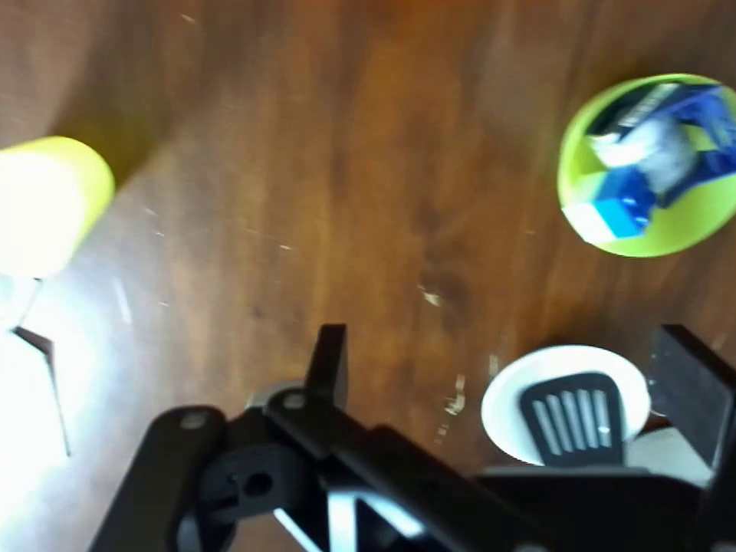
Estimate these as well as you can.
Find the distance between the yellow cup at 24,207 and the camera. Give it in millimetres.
In this image, the depth of the yellow cup at 24,207 is roughly 357 millimetres.
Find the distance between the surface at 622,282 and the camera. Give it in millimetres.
In this image, the depth of the surface at 622,282 is roughly 438 millimetres.
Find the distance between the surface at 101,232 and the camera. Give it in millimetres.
In this image, the depth of the surface at 101,232 is roughly 452 millimetres.
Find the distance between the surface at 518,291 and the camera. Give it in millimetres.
In this image, the depth of the surface at 518,291 is roughly 449 millimetres.
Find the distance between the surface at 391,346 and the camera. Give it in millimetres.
In this image, the depth of the surface at 391,346 is roughly 484 millimetres.
